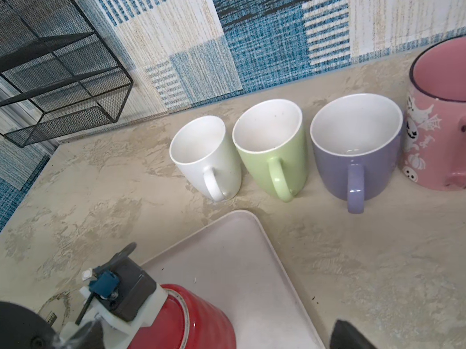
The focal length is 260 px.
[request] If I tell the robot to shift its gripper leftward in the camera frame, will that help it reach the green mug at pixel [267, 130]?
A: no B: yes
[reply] A: no
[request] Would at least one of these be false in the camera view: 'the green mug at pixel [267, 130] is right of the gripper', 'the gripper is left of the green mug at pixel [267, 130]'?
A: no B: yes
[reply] A: no
